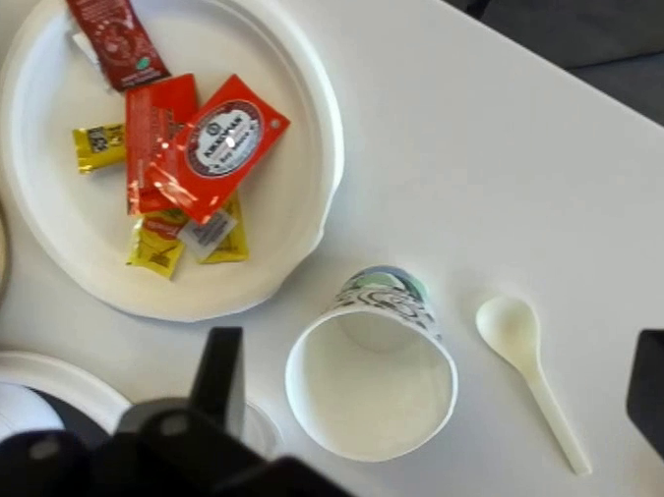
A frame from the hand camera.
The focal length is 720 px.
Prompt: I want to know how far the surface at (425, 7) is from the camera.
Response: It's about 41.5 cm away.

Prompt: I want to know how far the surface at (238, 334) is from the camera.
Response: It's about 15.1 cm away.

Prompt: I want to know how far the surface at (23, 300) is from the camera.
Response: It's about 51.2 cm away.

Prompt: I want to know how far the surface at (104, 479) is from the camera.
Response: It's about 10.8 cm away.

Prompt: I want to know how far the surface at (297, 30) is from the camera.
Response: It's about 42.0 cm away.

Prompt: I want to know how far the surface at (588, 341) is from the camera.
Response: It's about 45.8 cm away.

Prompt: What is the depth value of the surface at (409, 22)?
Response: Roughly 41.9 cm from the viewpoint.

